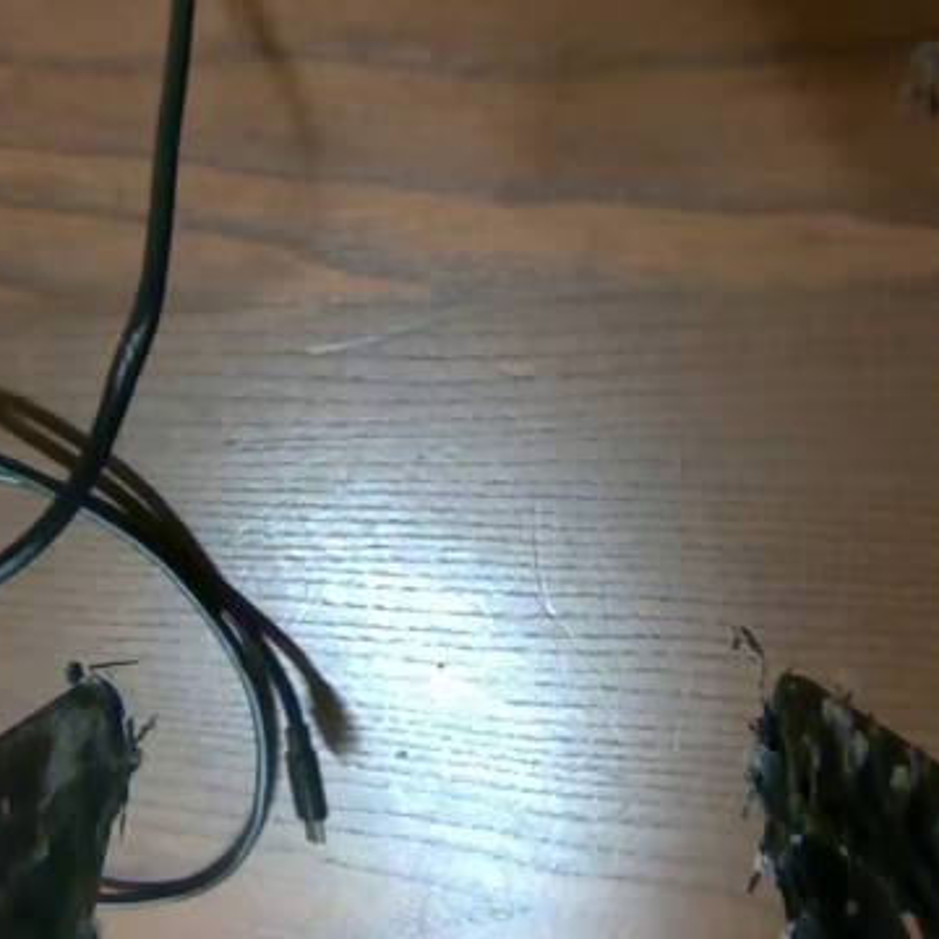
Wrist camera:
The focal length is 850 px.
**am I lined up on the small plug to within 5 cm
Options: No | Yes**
No

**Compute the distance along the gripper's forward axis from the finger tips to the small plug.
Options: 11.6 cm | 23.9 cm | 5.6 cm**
11.6 cm

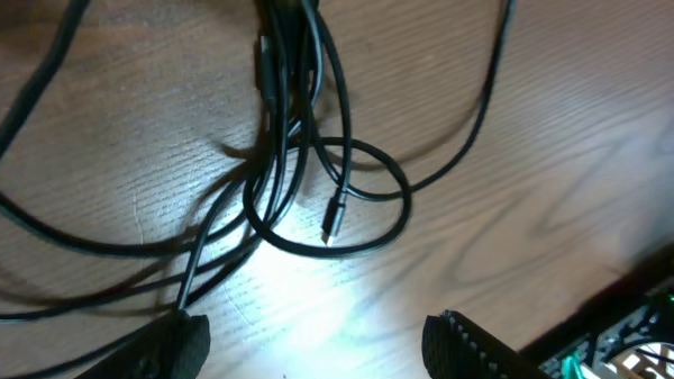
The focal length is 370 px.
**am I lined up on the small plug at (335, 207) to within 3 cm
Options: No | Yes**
Yes

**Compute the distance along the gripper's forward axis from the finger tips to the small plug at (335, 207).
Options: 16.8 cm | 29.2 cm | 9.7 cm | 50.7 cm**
9.7 cm

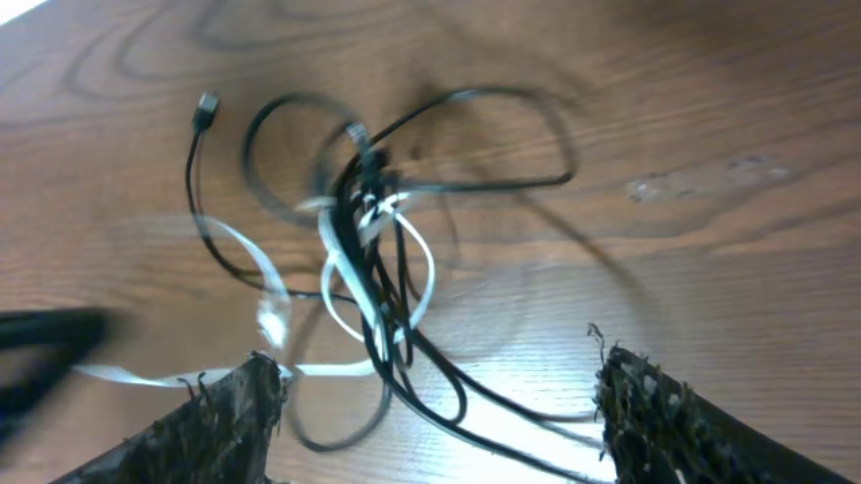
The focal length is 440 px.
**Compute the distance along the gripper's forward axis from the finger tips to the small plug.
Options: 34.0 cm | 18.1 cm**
34.0 cm

